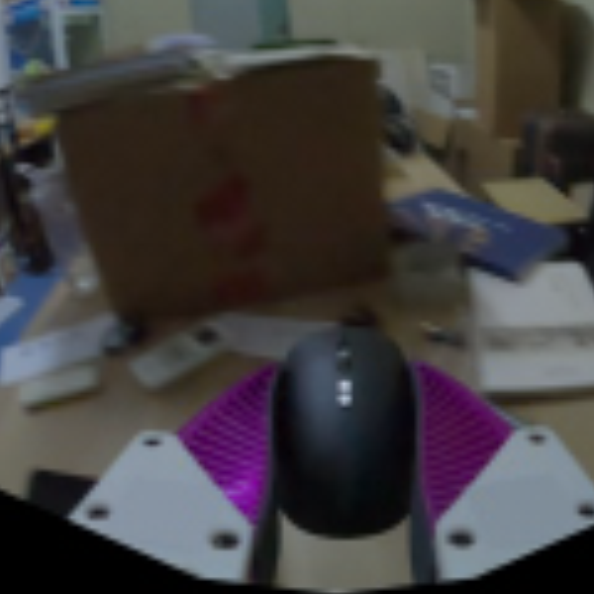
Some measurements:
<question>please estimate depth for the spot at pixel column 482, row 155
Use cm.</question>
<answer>204.6</answer>
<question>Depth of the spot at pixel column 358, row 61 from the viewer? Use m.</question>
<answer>0.443</answer>
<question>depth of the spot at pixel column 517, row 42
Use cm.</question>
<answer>155.8</answer>
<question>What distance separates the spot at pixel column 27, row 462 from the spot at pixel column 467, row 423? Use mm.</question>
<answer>473</answer>
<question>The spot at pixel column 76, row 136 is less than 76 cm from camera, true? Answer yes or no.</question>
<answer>Yes.</answer>
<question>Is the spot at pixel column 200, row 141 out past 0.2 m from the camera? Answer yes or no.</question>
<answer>Yes.</answer>
